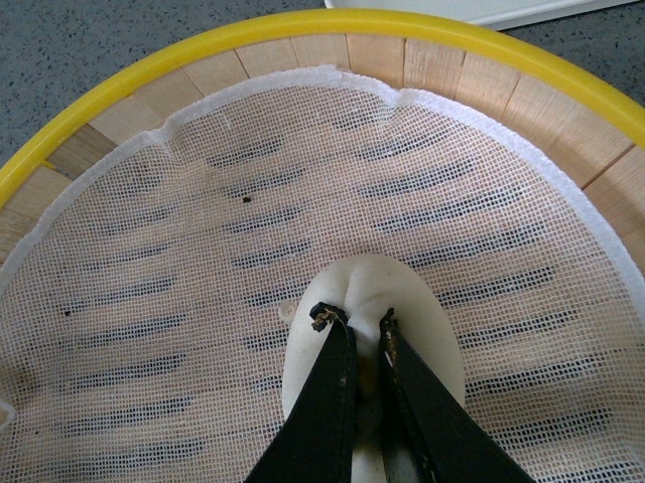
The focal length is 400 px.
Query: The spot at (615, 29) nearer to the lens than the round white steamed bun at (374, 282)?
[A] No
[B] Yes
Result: A
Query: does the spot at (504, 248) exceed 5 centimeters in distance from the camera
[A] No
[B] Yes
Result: B
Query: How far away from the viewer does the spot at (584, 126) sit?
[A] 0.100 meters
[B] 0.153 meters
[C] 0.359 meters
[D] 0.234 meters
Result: A
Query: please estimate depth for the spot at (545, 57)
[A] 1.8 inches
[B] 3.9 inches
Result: B
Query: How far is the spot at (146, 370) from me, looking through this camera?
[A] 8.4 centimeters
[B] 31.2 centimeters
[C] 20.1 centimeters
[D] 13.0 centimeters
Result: D
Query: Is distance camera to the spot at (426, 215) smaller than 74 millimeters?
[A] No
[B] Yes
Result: A
